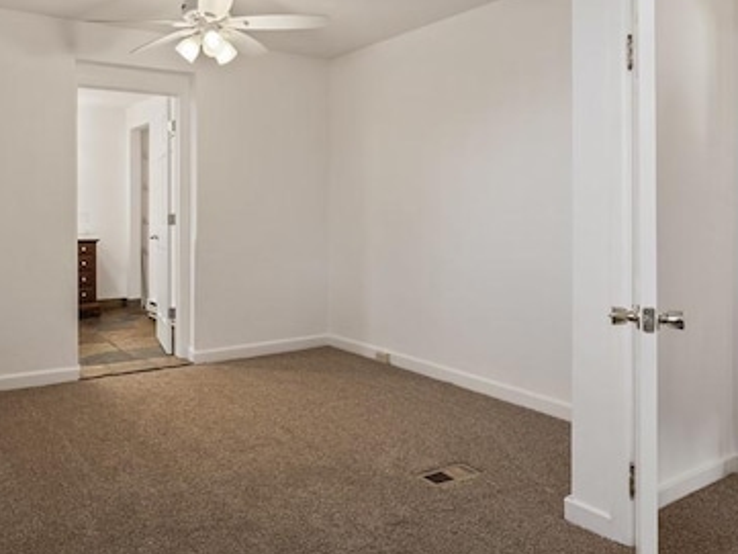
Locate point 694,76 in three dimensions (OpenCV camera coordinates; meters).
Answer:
(1.39, -0.88, 2.98)

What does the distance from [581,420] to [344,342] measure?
3098 mm

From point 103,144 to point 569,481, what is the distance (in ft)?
20.4

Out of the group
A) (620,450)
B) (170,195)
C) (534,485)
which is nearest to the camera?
(620,450)

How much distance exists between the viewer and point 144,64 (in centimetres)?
458

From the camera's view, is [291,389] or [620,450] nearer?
[620,450]

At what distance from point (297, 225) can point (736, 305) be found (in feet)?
10.7

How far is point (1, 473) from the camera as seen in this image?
114 inches

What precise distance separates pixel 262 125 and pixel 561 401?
301cm

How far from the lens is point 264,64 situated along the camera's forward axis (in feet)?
17.0

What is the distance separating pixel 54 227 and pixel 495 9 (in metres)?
3.26

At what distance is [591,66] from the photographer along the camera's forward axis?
251cm

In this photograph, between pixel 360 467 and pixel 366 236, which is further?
pixel 366 236

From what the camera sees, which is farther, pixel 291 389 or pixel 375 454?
pixel 291 389

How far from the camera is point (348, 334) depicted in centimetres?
559

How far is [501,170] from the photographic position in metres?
4.24

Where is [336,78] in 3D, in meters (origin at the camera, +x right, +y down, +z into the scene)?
(-0.29, -1.71, 5.55)

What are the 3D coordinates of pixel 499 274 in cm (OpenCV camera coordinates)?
(81, -3, 431)

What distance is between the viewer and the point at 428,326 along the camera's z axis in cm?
486

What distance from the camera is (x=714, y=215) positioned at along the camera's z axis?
318cm

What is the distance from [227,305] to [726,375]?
10.9 ft

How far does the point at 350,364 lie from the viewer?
5.10 metres

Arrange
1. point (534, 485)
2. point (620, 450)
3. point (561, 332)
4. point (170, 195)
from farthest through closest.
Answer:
point (170, 195)
point (561, 332)
point (534, 485)
point (620, 450)
